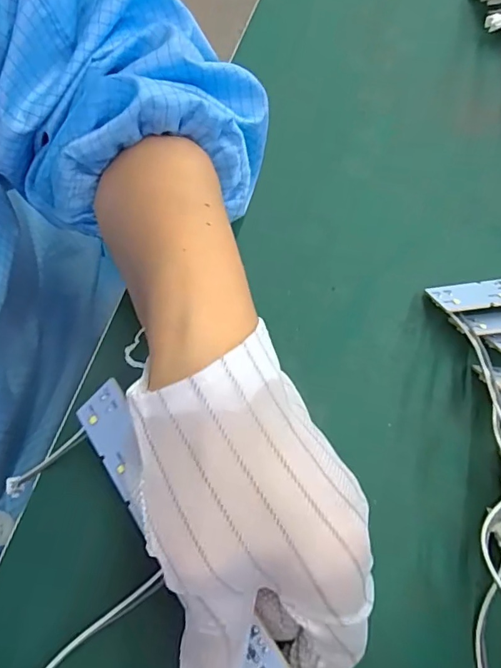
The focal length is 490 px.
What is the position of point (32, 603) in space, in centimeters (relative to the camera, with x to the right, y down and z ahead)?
(-8.9, 10.7, 21.3)

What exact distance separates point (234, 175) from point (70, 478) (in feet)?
0.53

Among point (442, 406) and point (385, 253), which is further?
point (385, 253)

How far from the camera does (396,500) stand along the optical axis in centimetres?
22.5

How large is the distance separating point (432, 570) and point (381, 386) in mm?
78

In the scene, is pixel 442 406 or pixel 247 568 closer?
pixel 247 568

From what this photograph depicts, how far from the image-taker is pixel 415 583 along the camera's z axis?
0.22 m

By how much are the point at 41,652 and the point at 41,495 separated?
0.06 m

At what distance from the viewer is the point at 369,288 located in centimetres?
26.7

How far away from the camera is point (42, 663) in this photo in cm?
20.0

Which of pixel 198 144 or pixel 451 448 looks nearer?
pixel 198 144

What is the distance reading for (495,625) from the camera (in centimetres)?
20.9

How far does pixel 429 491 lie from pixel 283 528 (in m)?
0.11

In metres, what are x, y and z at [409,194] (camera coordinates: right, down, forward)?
(0.097, -0.088, 0.288)

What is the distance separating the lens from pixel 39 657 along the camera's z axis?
0.20 metres

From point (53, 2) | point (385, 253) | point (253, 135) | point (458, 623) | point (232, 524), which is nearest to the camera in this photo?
point (232, 524)

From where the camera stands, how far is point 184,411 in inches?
5.65

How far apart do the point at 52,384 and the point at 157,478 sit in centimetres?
24.7

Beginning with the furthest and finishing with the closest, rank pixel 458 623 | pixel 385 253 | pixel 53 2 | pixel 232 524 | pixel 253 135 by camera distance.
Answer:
pixel 385 253
pixel 253 135
pixel 458 623
pixel 53 2
pixel 232 524

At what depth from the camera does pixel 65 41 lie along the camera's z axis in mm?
209

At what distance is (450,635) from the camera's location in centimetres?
21.4

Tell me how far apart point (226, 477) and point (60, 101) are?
18.2 centimetres

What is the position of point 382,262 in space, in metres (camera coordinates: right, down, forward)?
(0.075, -0.044, 0.273)
